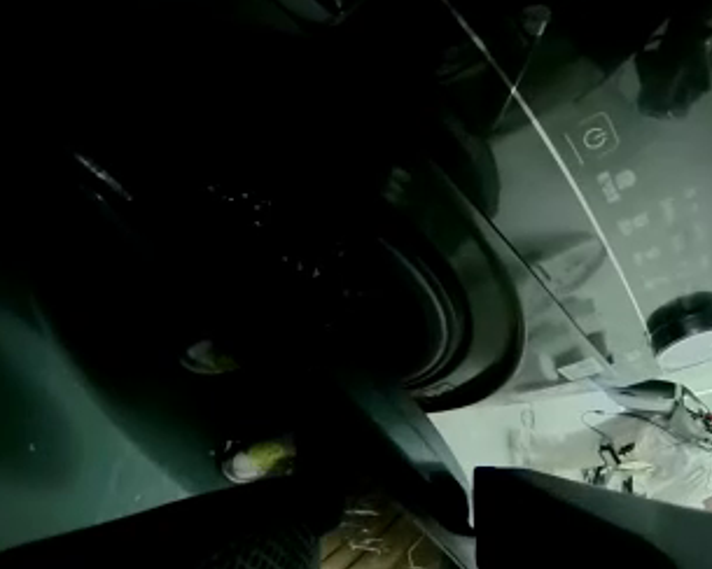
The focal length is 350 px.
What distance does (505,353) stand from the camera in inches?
10.83

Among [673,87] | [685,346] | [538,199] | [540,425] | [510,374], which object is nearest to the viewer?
[673,87]

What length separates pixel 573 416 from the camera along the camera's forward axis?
200.4 cm

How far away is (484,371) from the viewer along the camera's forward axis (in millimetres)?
312

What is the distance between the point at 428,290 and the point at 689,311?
188 mm

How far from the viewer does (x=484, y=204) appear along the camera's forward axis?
163 millimetres

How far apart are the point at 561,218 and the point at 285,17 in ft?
0.491

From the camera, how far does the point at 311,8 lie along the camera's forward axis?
111 millimetres

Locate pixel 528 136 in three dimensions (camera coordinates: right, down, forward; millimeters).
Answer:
(69, -62, 129)

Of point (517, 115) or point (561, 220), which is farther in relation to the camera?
point (561, 220)

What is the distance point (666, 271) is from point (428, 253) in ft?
0.473

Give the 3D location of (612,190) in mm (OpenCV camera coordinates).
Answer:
(116, -45, 136)

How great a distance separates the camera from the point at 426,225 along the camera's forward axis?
0.184m

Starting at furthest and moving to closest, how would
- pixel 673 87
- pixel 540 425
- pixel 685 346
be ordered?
pixel 540 425 > pixel 685 346 > pixel 673 87

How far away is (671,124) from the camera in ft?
0.345

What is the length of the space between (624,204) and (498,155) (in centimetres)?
6.8

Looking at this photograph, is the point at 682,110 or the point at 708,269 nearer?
the point at 682,110

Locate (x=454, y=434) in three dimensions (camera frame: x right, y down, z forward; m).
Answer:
(0.479, 0.746, 1.608)

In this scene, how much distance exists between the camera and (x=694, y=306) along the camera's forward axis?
0.179 m

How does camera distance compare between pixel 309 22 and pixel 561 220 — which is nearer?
pixel 309 22

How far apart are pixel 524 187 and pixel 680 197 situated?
0.079 meters

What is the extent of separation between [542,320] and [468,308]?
0.055m

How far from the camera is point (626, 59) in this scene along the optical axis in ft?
0.309
